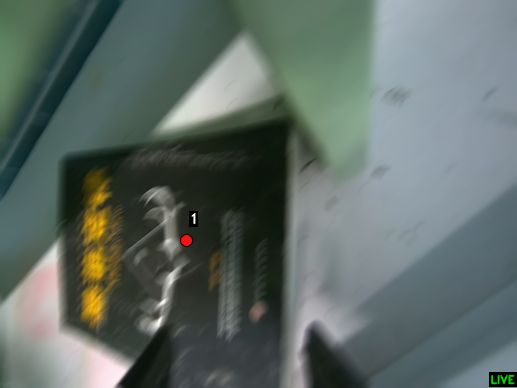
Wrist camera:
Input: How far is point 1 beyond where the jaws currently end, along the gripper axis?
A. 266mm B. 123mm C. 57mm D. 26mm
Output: C
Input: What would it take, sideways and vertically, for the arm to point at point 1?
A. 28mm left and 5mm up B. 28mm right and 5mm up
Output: A
